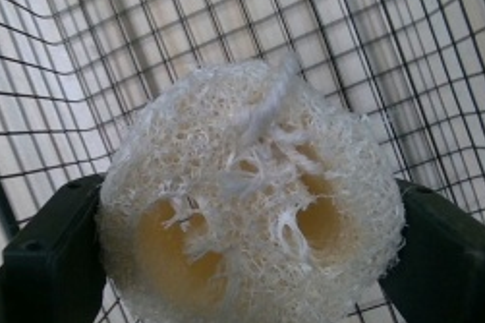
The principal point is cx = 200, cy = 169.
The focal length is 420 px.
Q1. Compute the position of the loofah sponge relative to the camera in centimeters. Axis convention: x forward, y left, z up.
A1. (6.9, -0.8, -0.7)

